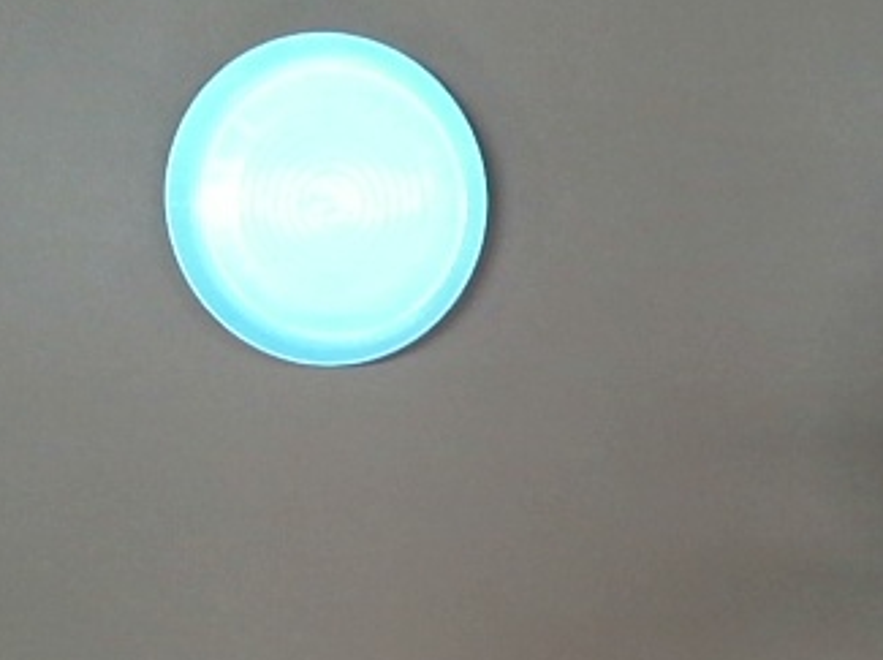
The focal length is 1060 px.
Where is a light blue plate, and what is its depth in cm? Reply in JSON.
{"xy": [327, 177], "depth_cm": 60.5}
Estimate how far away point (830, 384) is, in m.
0.622
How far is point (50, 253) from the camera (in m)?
0.626
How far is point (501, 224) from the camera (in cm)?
61.3
